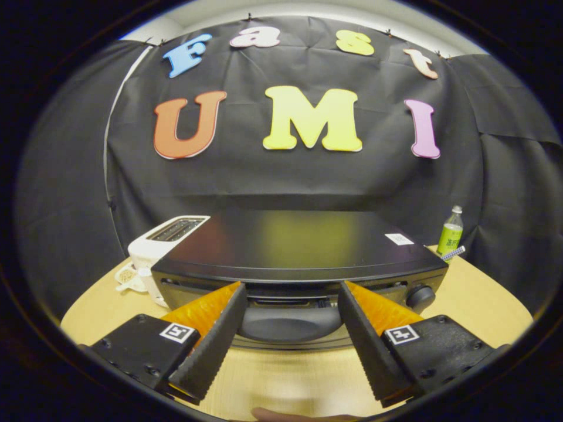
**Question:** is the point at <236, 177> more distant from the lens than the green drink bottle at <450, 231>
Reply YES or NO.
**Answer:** YES.

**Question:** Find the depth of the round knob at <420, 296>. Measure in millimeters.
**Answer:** About 142 millimeters.

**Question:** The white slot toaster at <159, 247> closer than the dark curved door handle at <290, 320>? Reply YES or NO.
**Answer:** NO.

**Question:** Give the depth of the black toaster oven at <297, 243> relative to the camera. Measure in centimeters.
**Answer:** About 22.0 centimeters.

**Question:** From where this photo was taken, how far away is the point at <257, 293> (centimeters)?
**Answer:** About 14.9 centimeters.

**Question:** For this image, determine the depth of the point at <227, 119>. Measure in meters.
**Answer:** About 0.584 meters.

